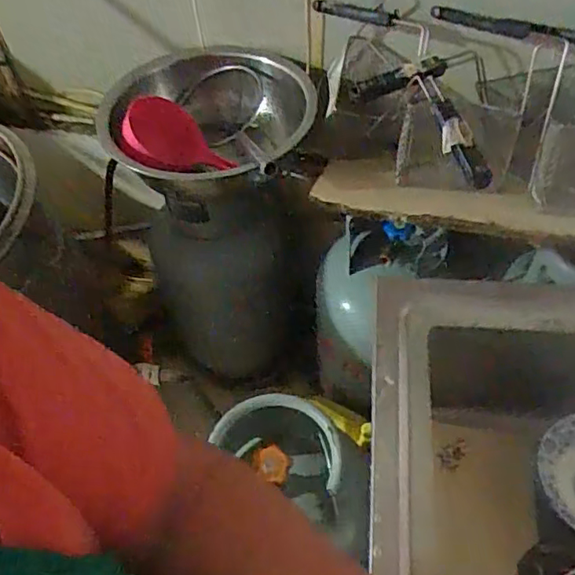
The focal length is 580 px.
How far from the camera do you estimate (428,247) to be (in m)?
1.06

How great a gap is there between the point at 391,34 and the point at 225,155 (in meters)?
0.37

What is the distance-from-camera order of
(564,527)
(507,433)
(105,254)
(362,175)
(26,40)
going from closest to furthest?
(564,527) < (507,433) < (362,175) < (26,40) < (105,254)

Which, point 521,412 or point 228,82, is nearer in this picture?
point 521,412

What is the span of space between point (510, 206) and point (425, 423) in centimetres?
38.2

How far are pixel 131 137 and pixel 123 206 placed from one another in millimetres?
597

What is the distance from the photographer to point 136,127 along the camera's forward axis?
111.5 cm

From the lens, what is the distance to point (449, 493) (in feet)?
2.84

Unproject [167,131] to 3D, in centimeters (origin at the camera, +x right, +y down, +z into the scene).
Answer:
(-22.8, -29.7, 109.9)

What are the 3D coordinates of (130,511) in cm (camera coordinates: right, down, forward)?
(-8.3, 11.9, 30.5)

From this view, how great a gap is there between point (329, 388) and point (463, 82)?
2.257ft

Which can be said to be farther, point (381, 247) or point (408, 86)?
point (381, 247)

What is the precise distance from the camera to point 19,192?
1159mm

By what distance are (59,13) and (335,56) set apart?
0.62 metres

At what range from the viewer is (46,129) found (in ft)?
4.93

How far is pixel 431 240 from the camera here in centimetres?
104.2

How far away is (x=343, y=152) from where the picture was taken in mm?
1117

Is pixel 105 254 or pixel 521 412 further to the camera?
pixel 105 254

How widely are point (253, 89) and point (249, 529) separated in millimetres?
964

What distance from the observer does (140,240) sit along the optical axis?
1.73 metres

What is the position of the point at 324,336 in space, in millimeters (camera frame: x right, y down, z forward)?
(78, 103, 1212)

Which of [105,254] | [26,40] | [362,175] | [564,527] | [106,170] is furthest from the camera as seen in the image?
[105,254]

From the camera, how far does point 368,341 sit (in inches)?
44.89
